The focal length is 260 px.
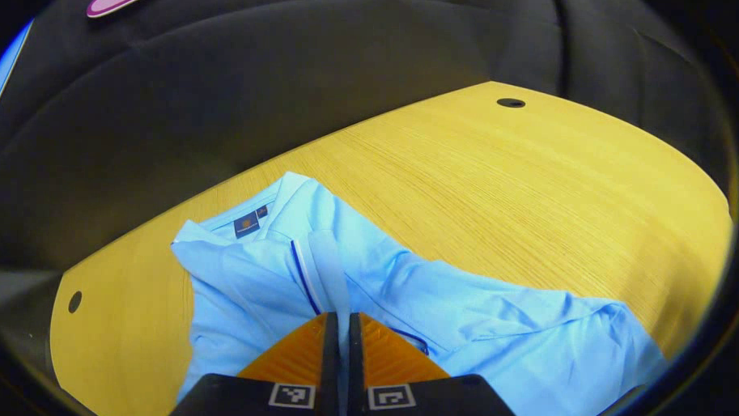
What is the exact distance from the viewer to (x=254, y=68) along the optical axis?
0.23m

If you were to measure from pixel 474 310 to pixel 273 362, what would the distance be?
4.41 inches

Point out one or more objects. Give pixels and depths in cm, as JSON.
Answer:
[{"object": "wooden table", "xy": [517, 181], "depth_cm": 20.5}, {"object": "light blue polo shirt", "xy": [477, 311], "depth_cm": 13.2}]

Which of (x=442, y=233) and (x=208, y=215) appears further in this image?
(x=208, y=215)

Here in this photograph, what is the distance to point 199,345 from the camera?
0.428 feet

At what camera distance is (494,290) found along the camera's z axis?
138 millimetres

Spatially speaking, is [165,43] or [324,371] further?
[165,43]

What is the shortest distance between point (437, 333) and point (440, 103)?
37.4cm

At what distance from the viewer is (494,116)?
1.027 ft

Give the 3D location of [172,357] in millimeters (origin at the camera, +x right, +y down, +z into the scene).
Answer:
(-154, 142, 129)

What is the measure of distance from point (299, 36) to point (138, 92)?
0.20 m

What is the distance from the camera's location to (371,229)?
20.2cm

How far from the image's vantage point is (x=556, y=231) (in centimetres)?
15.5

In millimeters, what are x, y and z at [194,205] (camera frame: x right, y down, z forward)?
(-239, -1, 297)

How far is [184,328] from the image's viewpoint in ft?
0.50

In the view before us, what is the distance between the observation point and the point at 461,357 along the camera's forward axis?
0.11 meters

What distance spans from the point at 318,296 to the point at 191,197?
0.934ft

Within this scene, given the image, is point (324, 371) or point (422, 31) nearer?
point (324, 371)
